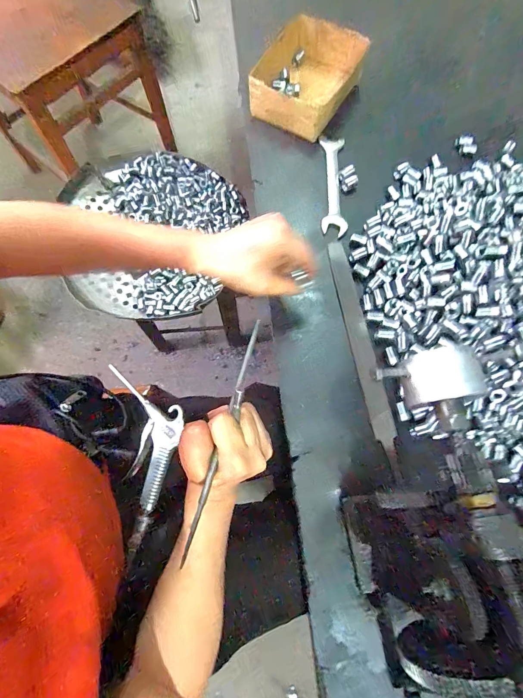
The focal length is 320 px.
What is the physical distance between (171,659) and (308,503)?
18.5 centimetres

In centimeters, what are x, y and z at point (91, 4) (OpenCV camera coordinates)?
(-40.7, -82.3, 77.4)

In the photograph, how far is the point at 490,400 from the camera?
337 millimetres

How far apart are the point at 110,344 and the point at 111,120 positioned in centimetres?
93.0

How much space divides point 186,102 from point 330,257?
1371mm

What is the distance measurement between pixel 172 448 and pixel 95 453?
8.6 cm

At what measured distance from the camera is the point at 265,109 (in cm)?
46.6

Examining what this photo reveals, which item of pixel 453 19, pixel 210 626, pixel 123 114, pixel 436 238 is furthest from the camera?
pixel 123 114

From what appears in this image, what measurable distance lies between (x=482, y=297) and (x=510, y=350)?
61 millimetres

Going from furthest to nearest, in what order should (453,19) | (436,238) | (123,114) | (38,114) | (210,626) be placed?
(123,114), (38,114), (453,19), (436,238), (210,626)

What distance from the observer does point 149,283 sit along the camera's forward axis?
618 mm

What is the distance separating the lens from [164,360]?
0.97m

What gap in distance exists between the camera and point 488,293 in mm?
342

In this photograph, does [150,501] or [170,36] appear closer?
[150,501]

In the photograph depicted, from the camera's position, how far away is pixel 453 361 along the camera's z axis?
192mm

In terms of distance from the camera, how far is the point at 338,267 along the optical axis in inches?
16.22

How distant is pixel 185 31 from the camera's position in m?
1.34

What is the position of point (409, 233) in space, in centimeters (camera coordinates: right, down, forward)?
(18.9, -14.7, 41.3)

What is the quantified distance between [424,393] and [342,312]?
21.0 centimetres

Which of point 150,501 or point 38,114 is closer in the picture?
point 150,501

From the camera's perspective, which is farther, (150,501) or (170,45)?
(170,45)

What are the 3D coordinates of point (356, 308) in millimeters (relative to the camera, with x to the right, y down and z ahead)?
(114, -49, 391)

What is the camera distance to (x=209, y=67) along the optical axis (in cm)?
134.4
